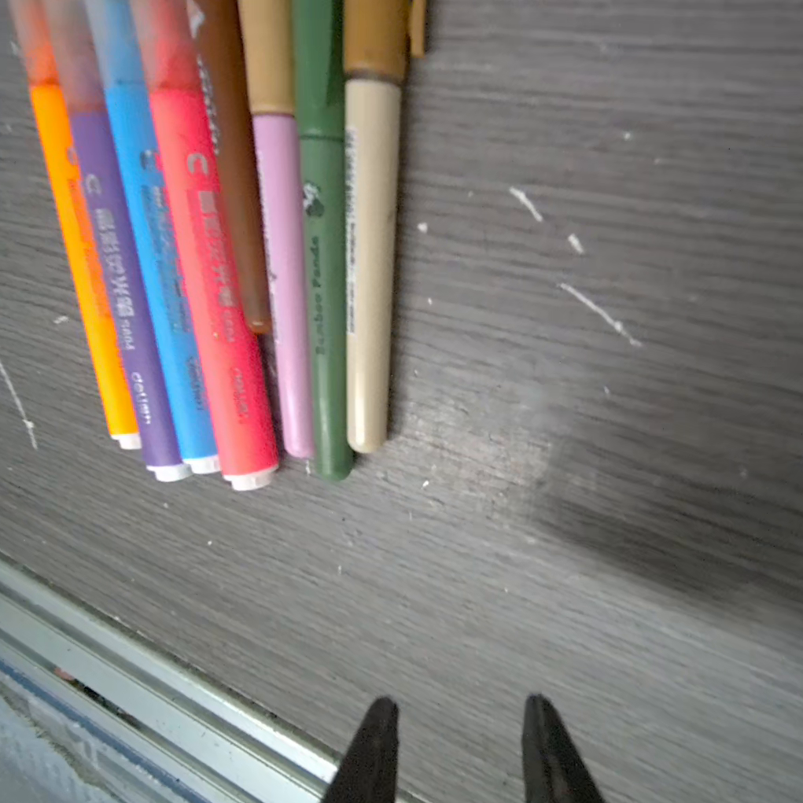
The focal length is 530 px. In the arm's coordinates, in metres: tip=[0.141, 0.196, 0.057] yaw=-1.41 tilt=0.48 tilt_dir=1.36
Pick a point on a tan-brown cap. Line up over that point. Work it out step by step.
Tan-brown cap: pixel (384, 18)
Where the gripper would land: (542, 578)
Error right in the image ≈ -0.035 m
Error up in the image ≈ 0.118 m
Image right, in the arm's axes = (cos(yaw), sin(yaw)) = (cos(-1.41), sin(-1.41)) = (0.160, -0.987)
Image up, in the arm's axes = (-sin(yaw), cos(yaw)) = (0.987, 0.160)
Move = error right * image right + error up * image up = -0.035 * (0.160, -0.987) + 0.118 * (0.987, 0.160) = (0.111, 0.053) m
New position = tip + move = (0.141, 0.196) + (0.111, 0.053) = (0.252, 0.249) m
Distance to move = sqrt(0.111^2 + 0.053^2) = 0.123 m
Lined up to begin with (within 0.02 m)? 0.123 >= 0.02, so no
